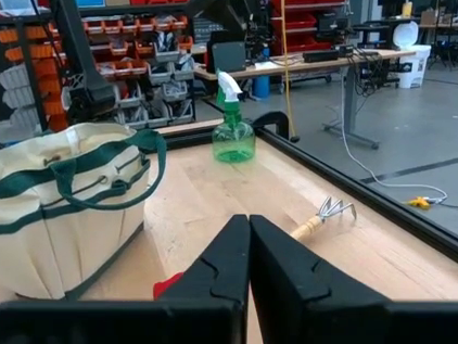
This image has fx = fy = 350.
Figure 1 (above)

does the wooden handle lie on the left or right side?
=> right
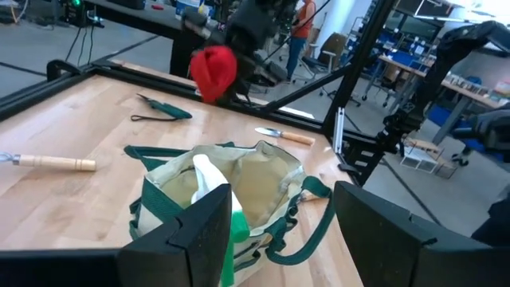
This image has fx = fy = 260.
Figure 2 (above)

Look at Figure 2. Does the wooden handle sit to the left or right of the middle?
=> left
